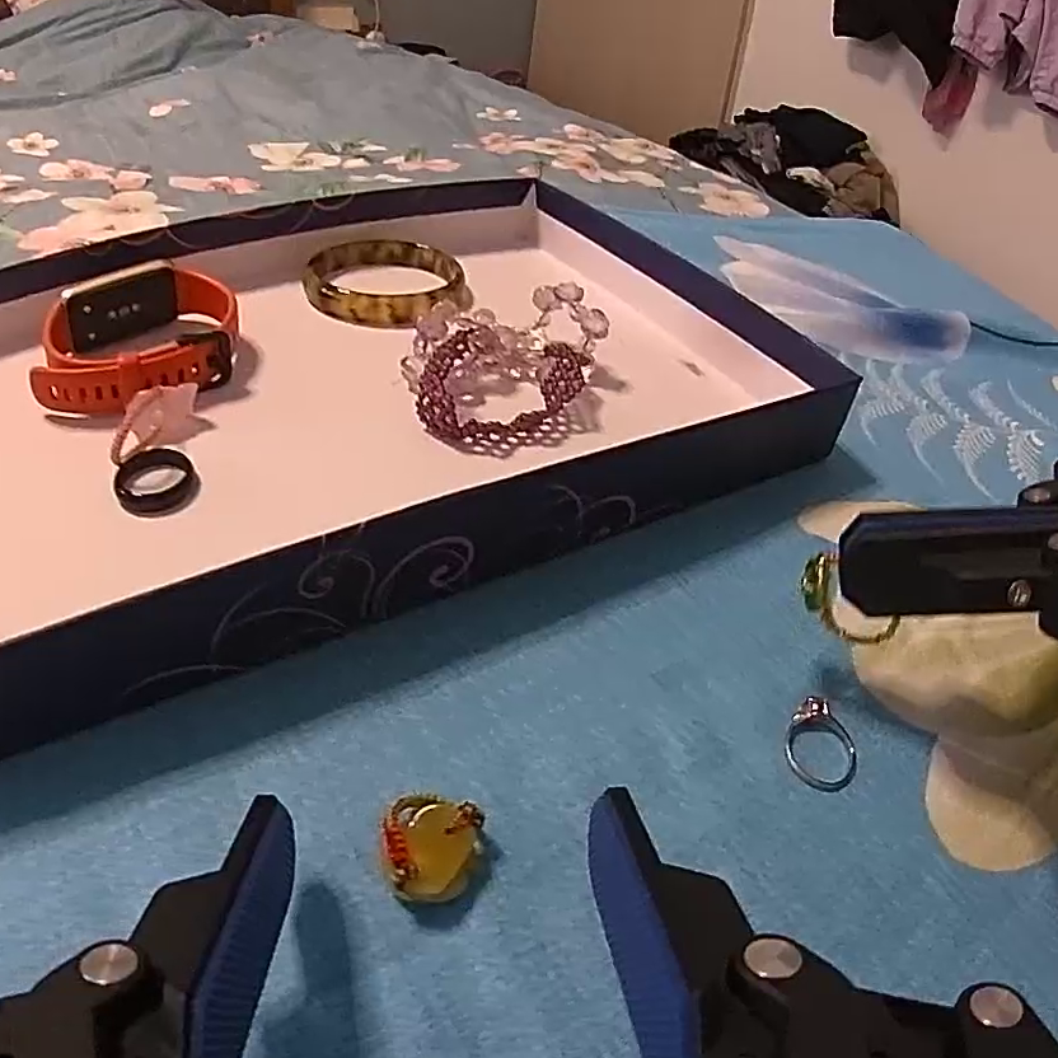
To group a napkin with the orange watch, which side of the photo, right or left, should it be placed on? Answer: Left.
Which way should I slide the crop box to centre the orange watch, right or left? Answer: Left.
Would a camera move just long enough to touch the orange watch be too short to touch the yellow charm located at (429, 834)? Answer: No.
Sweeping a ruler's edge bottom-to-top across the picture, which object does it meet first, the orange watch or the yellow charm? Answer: The yellow charm.
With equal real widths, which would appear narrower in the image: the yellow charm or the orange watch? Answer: The orange watch.
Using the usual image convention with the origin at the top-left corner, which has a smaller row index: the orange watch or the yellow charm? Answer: The orange watch.
